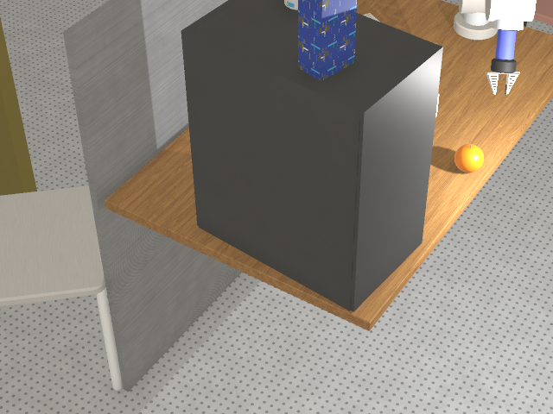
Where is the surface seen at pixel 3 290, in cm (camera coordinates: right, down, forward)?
(-74.1, 22.6, 293.5)

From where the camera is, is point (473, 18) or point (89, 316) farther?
point (89, 316)

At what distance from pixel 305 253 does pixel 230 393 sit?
0.953 metres

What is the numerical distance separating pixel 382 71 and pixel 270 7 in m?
0.332

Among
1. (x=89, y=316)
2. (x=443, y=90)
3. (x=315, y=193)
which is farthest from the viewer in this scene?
(x=89, y=316)

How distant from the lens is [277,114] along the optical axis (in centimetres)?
222.6

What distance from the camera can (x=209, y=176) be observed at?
8.220 feet

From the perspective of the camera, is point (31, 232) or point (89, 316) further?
point (89, 316)

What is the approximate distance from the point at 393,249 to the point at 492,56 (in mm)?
968

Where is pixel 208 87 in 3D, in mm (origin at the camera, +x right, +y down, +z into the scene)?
(-146, -257, 2325)

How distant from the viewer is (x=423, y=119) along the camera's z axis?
2.305 meters

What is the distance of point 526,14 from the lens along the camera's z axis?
2717 millimetres

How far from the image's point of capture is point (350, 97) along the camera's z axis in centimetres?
210.4

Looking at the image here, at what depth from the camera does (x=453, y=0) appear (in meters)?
4.884

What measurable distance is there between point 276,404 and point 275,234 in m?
0.911

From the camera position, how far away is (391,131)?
2.201 meters

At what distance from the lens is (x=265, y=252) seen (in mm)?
2528

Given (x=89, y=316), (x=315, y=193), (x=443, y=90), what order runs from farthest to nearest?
(x=89, y=316)
(x=443, y=90)
(x=315, y=193)

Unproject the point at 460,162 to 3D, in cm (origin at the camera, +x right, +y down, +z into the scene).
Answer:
(47.0, -11.3, 276.1)

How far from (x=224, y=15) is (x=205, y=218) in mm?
528

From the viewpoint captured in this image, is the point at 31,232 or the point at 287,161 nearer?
the point at 287,161

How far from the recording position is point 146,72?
2.714 meters

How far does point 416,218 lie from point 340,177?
36.6 centimetres
